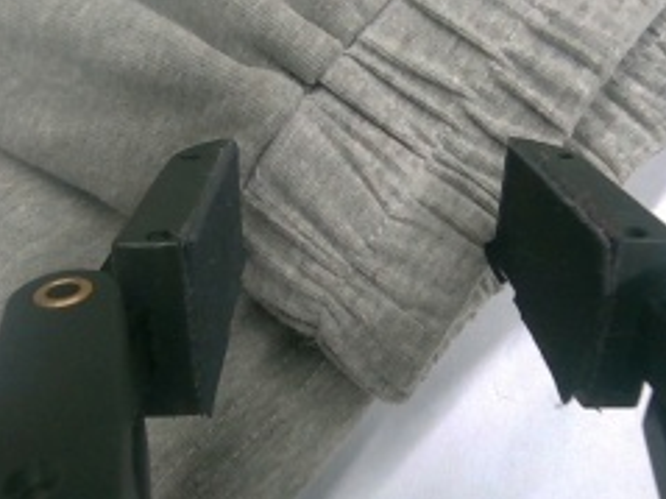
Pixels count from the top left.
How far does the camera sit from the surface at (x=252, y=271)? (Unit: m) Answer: 0.103 m.
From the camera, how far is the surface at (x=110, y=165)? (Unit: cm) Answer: 10.3 cm.
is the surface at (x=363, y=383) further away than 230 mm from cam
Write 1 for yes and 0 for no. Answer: 0
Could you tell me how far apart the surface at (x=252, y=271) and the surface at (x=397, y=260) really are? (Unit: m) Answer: 0.025 m.
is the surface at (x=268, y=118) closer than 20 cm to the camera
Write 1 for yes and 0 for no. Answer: 1
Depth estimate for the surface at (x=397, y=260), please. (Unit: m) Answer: 0.098 m.
